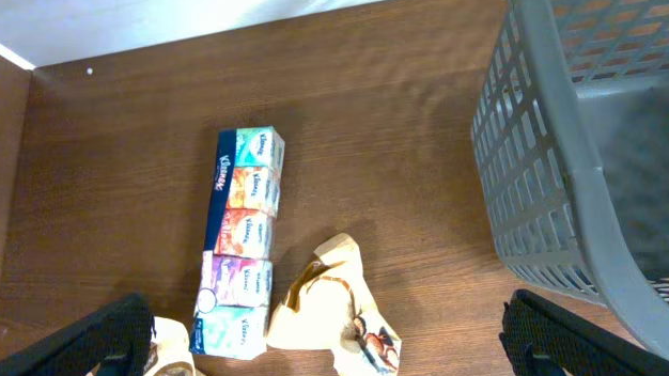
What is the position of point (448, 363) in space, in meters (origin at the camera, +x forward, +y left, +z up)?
(0.392, -0.130, -0.201)

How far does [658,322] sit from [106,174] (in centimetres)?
61.1

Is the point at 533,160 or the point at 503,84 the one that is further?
the point at 503,84

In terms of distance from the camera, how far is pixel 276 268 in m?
0.446

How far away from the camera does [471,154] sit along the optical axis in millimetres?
454

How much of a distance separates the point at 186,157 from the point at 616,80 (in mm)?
577

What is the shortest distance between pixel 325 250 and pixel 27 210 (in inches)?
18.24

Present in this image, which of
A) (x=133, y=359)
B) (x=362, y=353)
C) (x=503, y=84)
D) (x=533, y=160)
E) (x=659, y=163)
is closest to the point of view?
(x=133, y=359)

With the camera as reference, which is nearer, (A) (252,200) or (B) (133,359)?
(B) (133,359)

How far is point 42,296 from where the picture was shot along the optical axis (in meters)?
0.477

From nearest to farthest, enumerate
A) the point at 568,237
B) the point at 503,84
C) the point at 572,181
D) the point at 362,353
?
the point at 572,181, the point at 568,237, the point at 503,84, the point at 362,353

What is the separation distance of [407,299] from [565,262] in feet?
0.740

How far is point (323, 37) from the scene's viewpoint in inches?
21.08

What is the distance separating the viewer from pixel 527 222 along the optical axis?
271mm

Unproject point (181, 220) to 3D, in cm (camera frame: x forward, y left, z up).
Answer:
(48.1, 21.2, -4.5)

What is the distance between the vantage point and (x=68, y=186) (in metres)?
0.520

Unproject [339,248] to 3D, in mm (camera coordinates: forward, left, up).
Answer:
(407, -6, -71)

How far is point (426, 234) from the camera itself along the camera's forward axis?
0.434 m

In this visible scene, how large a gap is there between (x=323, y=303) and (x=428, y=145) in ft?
0.804

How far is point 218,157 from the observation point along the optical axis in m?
0.432

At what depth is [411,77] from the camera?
19.59 inches

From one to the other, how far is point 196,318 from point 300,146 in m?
0.252
